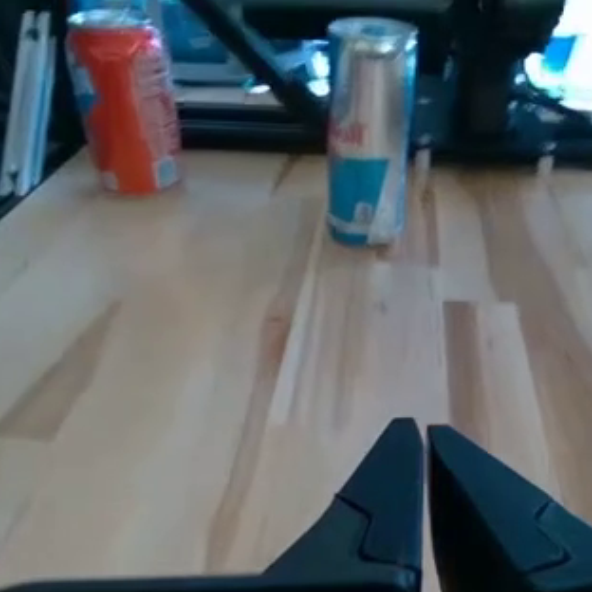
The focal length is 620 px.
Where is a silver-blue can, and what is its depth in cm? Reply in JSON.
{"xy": [372, 42], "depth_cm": 34.9}
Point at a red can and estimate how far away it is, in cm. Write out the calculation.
Location: (120, 57)
Edge pixels: (81, 106), (173, 94)
Size in the image = √((173 − 81)² + (106 − 94)²) = 93 px
Physical size ≈ 6.3 cm
Depth = focal length × physical size ÷ size in the image = 620 × 6.3 ÷ 93 = 42.0 cm
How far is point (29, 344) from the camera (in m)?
0.331
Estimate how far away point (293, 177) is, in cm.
51.5
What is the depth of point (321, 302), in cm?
37.3
